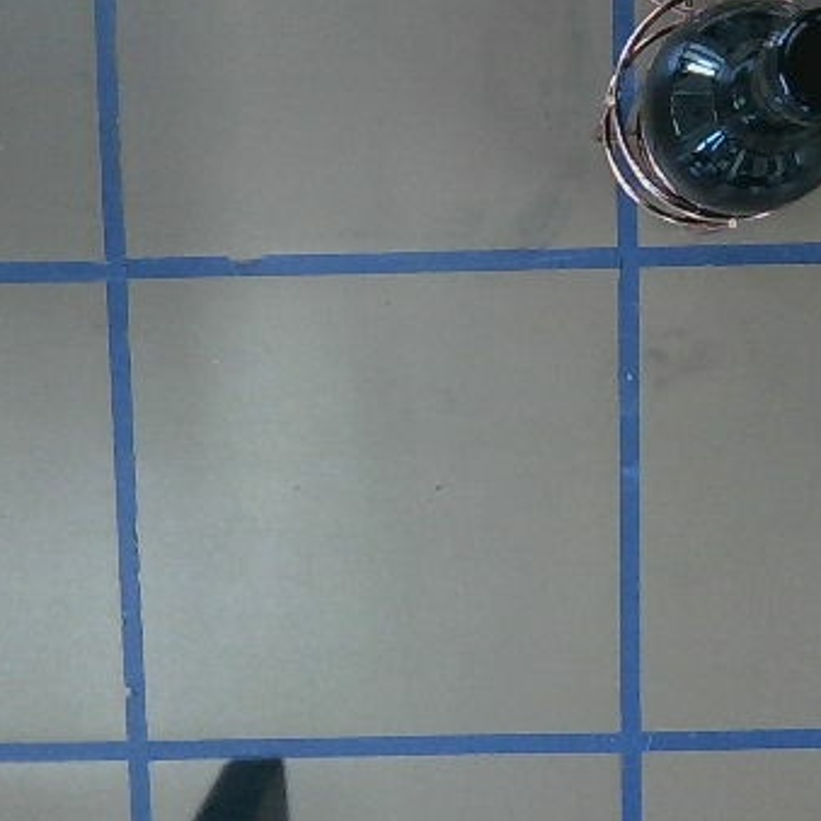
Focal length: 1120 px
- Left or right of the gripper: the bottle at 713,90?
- Right
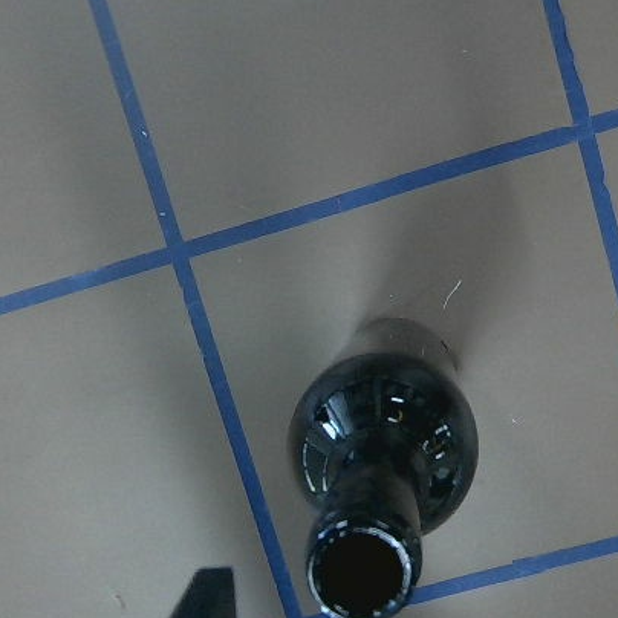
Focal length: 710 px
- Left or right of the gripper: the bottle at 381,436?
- Left
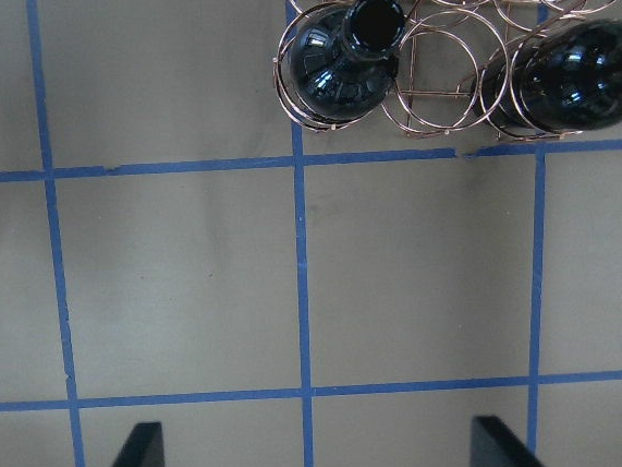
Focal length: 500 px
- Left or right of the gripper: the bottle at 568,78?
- Right
